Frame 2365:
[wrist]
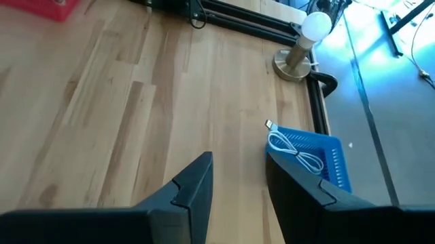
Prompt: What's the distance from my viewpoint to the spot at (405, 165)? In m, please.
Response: 1.818 metres.

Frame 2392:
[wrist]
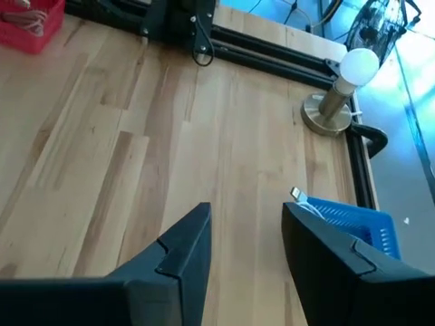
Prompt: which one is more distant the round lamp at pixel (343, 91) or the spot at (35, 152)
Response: The round lamp at pixel (343, 91).

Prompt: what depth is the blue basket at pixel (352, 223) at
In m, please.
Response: 0.452 metres.

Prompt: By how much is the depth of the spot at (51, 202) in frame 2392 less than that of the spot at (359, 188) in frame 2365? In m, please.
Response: 1.212 metres.

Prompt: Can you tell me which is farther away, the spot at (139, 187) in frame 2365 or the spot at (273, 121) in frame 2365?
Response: The spot at (273, 121) in frame 2365.

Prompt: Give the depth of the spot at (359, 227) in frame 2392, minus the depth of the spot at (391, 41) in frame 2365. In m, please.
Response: -2.237 metres.

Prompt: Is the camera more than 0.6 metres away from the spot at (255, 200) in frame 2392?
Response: No.

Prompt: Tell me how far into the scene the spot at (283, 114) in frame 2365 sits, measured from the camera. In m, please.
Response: 0.504 metres.

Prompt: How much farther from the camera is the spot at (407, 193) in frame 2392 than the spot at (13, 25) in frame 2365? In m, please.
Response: 1.399 metres.

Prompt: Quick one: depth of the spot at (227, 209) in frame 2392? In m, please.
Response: 0.432 metres.

